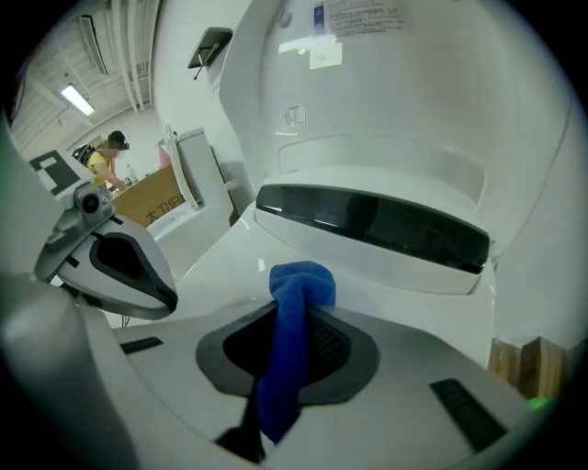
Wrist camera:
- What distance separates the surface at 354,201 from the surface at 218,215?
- They're about 67.9 cm apart.
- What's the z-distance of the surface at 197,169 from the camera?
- Depth: 49.2 cm.
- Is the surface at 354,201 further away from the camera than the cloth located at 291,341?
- yes
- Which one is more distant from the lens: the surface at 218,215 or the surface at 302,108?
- Farther: the surface at 218,215
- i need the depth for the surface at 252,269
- Depth: 18.6 cm.
